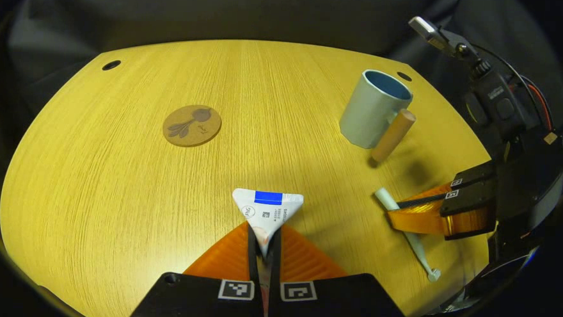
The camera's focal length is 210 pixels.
In this image, the depth of the tabletop at column 128, row 177 is roughly 6.7 inches.
The point at column 374, row 206 lies at a distance from the tabletop at column 128, row 177 of about 10.4 inches.
The coaster at column 192, row 125 has a depth from the camera of 8.9 inches.
The depth of the point at column 363, row 59 is 18.1 inches.
Between the toothpaste tube at column 267, row 209 and the point at column 306, row 267, the greater distance from the camera belongs to the toothpaste tube at column 267, row 209.
In the depth comparison of the point at column 299, row 135 and the point at column 374, row 206, the closer one is the point at column 374, row 206.
